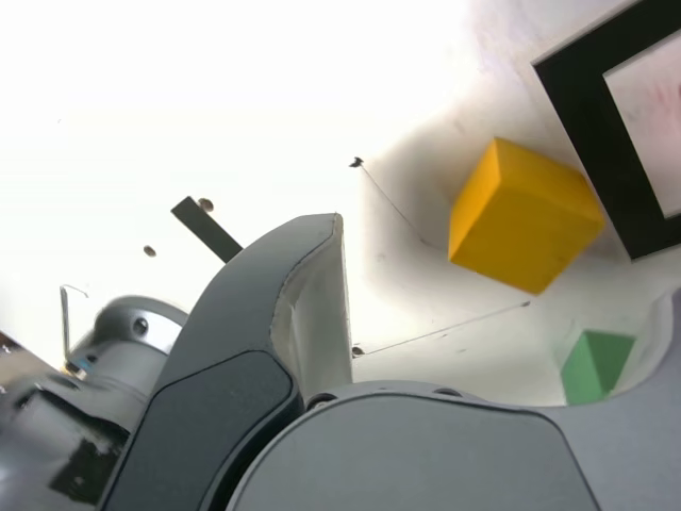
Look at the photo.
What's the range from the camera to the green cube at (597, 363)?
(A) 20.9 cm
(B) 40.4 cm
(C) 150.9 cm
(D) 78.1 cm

A

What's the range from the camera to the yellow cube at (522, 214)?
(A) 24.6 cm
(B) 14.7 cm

B

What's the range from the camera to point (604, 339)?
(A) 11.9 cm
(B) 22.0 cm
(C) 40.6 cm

B

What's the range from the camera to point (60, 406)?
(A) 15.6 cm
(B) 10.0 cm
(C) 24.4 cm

C

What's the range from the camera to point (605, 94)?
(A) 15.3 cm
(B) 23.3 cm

A

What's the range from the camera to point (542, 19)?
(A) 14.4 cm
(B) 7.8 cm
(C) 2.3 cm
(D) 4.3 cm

A

